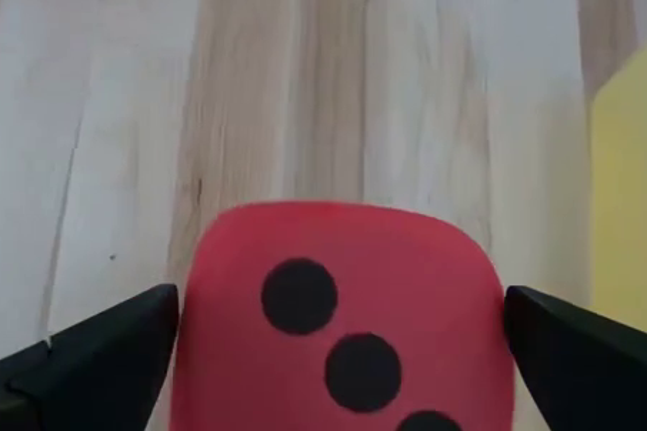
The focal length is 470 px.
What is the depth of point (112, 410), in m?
0.078
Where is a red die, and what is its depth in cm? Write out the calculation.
Pixel: (344, 370)
Edge pixels: (179, 341), (503, 341)
Size in pixels = 503 − 179 = 324 px
Physical size ≈ 7.2 cm
Depth = focal length × physical size / size in pixels = 470 × 7.2 / 324 = 10.4 cm
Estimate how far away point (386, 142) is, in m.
0.198
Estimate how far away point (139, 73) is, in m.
0.202
